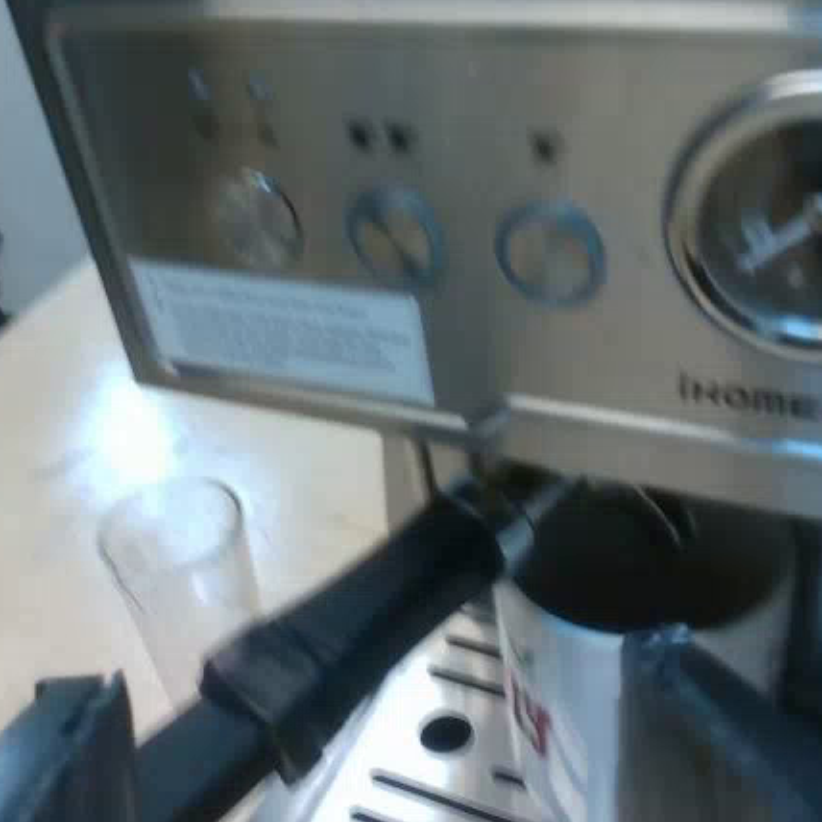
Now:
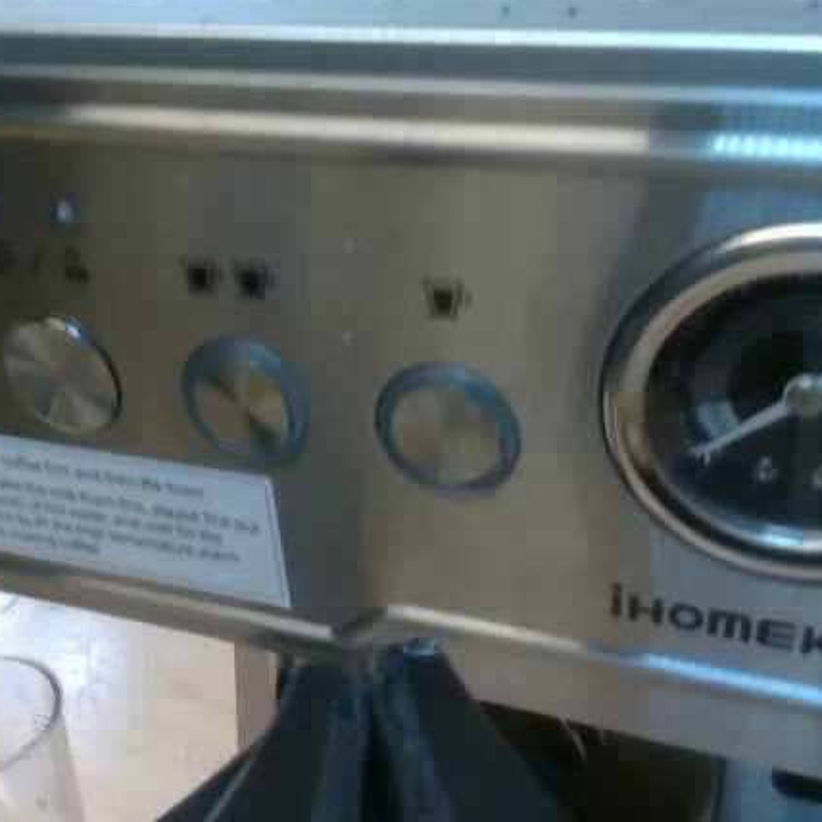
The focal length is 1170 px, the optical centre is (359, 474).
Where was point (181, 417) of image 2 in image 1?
[346, 251]
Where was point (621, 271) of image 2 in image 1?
[680, 122]
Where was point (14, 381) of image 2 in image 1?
[220, 228]
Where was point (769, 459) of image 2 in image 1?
[798, 269]
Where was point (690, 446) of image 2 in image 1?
[738, 260]
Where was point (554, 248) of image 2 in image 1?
[628, 106]
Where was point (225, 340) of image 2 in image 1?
[381, 187]
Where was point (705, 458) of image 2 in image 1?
[750, 269]
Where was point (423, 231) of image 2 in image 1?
[529, 96]
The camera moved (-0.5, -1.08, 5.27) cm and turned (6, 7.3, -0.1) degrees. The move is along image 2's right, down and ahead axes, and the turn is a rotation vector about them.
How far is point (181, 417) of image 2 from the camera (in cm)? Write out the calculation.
In image 1: (346, 251)
Lens distortion: small
With the camera's turn undone = (346, 251) rotated by (-6, -7.3, 0.1) degrees = (197, 374)
Shift in y = 374 - 417 = -43 px
Pixels from centre = 374 - 474 = -100 px
Depth = (focal length * move down - pixels from centre * move ahead) / shift = (1170 * (-1.08) - (-100) * 5.27) / (-43) = (-1263.6 - (-527)) / (-43) = -736.6 / (-43) = 17.1 cm
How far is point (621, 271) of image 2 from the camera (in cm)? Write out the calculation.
In image 1: (680, 122)
Lens distortion: small
With the camera's turn undone = (680, 122) rotated by (-6, -7.3, 0.1) degrees = (519, 260)
Shift in x = 519 - 621 = -102 px
Pixels from centre = 519 - 359 = 160 px
Depth = (focal length * move right - pixels from centre * move ahead) / shift = (1170 * (-0.5) - 160 * 5.27) / (-102) = (-585 - 843.2) / (-102) = -1428.2 / (-102) = 14.0 cm
